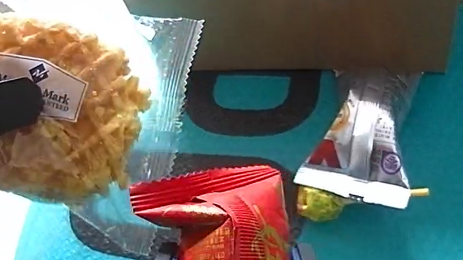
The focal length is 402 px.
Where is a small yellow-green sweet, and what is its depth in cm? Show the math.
Location: (320, 204)
Opposite edges: (296, 199), (339, 214)
Apparent size = sqrt((339 - 296)^2 + (214 - 199)^2) = 46 px
True size: about 2.6 cm
Distance = focal length * true size / apparent size = 402 * 2.6 / 46 = 22.7 cm
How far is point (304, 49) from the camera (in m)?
0.267
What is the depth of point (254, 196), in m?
0.108
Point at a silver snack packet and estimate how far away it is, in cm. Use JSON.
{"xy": [366, 135], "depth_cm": 20.8}
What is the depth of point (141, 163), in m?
0.172
